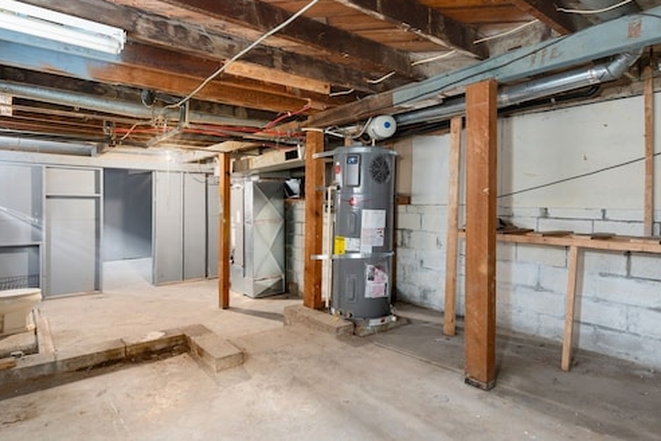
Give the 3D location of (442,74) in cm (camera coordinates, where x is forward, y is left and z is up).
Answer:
(258, -77, 101)

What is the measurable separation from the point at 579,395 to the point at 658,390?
1.71ft

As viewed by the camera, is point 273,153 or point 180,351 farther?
point 273,153

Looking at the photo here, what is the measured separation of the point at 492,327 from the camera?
2.37 m

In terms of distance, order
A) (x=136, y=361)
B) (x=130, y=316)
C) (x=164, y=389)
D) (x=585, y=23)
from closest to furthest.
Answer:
(x=585, y=23)
(x=164, y=389)
(x=136, y=361)
(x=130, y=316)

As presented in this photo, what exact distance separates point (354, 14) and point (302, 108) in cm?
151

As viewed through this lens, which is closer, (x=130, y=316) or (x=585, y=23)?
(x=585, y=23)

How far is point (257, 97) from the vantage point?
314 cm

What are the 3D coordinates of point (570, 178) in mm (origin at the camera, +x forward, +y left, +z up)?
(3027, -1917, 342)

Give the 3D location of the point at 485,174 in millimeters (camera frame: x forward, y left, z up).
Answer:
(2295, -941, 284)

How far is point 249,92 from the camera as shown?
3.09m

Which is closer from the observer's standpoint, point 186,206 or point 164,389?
point 164,389

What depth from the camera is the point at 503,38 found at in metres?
2.26

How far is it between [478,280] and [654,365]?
4.89ft

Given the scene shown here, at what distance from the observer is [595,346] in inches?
115

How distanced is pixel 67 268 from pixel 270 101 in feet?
13.9

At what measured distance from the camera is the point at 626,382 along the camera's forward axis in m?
2.45

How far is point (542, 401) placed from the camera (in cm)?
224

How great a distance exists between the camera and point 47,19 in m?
1.64

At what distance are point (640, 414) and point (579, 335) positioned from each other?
0.96 meters

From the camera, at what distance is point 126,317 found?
4397 millimetres

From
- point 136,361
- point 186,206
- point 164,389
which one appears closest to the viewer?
point 164,389

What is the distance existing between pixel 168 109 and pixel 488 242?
2720 mm
